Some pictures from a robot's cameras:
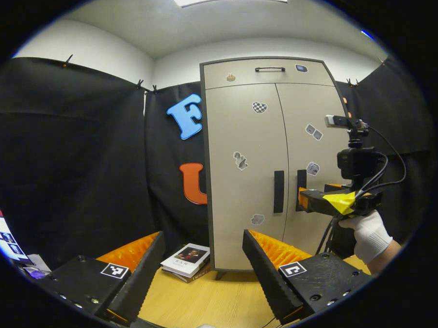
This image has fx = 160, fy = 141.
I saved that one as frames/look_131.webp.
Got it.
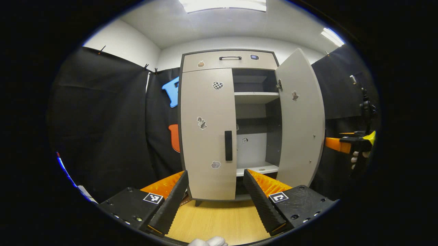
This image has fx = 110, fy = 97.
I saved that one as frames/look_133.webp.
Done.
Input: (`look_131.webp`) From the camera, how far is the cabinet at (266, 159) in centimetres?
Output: It's 45.6 cm away.
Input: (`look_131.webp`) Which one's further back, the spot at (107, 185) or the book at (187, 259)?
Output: That's the spot at (107, 185).
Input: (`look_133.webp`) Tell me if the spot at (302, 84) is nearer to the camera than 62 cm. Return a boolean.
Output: True
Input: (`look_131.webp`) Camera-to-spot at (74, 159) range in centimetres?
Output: 52.9 cm or so.
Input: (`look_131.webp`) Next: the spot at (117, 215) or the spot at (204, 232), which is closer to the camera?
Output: The spot at (117, 215), it seems.
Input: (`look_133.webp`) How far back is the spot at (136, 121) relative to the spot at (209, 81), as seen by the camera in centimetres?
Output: 29.7 cm more distance.
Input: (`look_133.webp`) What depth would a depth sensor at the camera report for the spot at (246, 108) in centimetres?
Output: Approximately 71.2 cm.
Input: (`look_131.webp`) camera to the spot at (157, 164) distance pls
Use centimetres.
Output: Close to 96.6 cm.
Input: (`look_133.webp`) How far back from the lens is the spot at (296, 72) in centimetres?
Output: The depth is 26.5 cm.
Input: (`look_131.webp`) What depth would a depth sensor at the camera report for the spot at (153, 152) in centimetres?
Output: Maybe 97.0 cm.
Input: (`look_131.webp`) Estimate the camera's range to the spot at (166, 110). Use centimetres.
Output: Roughly 99.1 cm.
